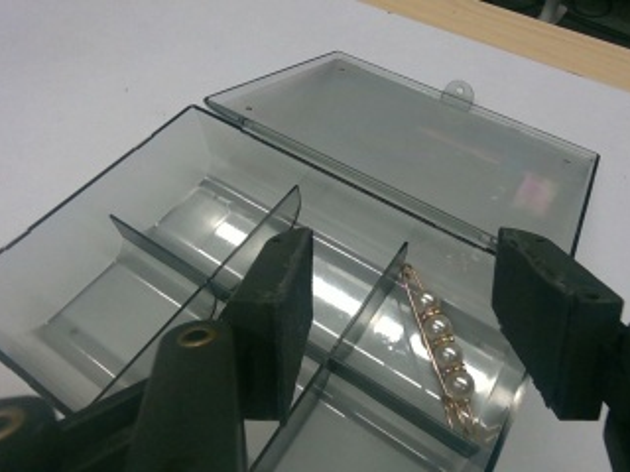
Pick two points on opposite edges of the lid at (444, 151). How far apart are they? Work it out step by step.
Actual size ≈ 21.0 cm
Edge pixels: (281, 72), (582, 218)
Size in pixels = √((582 - 281)² + (218 - 72)²) = 335 px
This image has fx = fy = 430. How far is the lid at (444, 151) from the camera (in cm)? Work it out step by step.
Depth = focal length · actual size / size in pixels = 430 · 21.0 / 335 = 27.0 cm
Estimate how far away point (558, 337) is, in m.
0.08
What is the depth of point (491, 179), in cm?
24.0
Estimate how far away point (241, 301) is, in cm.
7.2
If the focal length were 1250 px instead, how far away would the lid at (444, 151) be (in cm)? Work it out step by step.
Depth = focal length · actual size / size in pixels = 1250 · 21.0 / 335 = 78.4 cm
